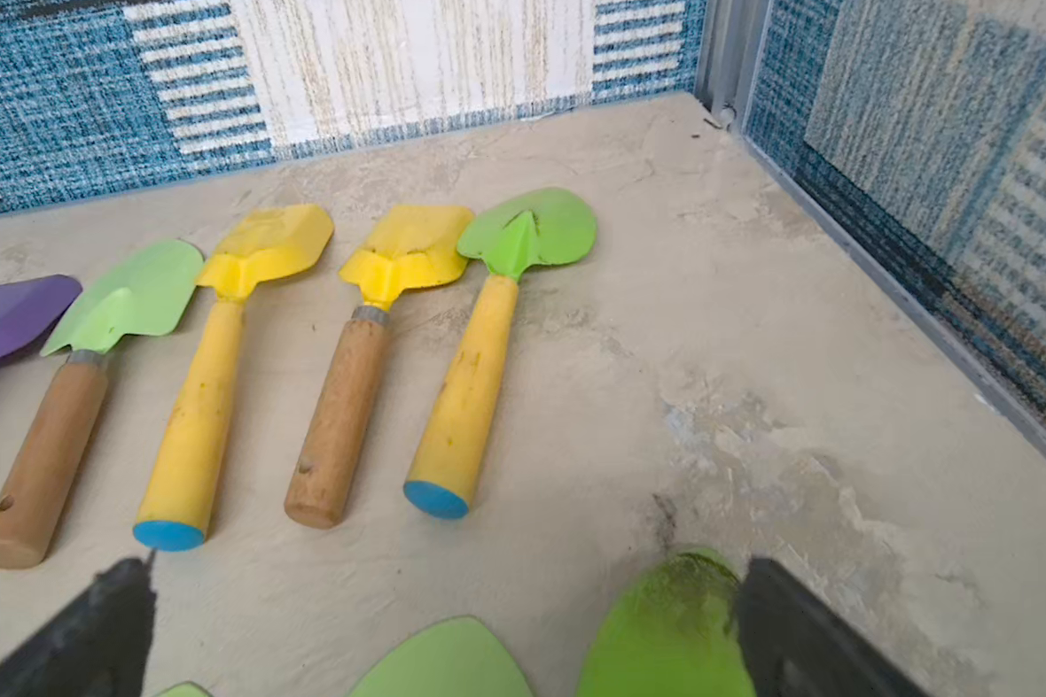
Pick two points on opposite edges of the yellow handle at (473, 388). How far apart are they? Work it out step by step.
Actual span ≈ 10.2 cm
Edges: (431, 515), (510, 279)
Apparent span = √((510 - 431)² + (515 - 279)²) = 249 px
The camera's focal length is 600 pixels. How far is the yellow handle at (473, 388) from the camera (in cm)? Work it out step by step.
Distance = focal length × actual span / apparent span = 600 × 10.2 / 249 = 24.6 cm
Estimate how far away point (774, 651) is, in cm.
8.6
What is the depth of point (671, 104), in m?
0.427
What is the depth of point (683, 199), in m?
0.347
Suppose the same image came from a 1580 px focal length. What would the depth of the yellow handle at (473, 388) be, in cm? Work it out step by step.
Distance = focal length × actual span / apparent span = 1580 × 10.2 / 249 = 64.7 cm
